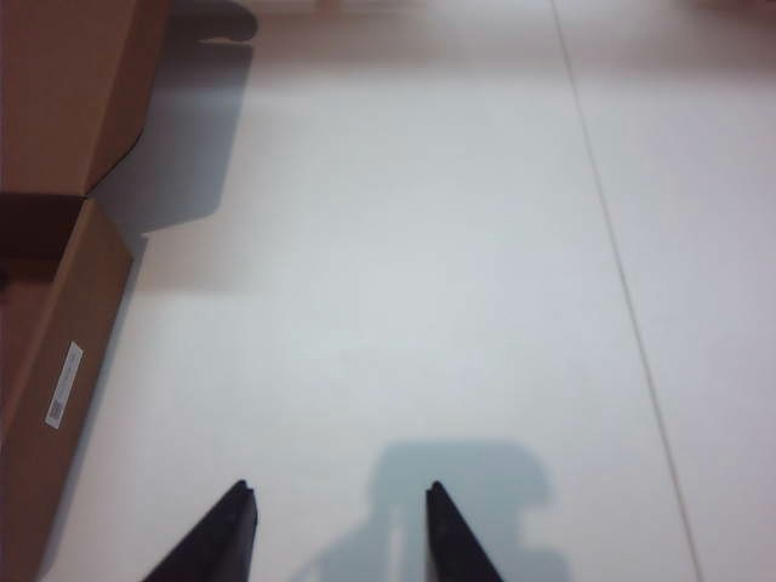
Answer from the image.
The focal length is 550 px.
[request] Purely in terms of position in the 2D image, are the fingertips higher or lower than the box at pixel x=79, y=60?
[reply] Lower
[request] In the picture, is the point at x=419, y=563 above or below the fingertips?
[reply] Below
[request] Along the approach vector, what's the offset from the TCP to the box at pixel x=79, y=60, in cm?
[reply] 29.9cm
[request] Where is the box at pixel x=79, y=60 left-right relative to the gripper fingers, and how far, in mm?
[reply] Left 192mm
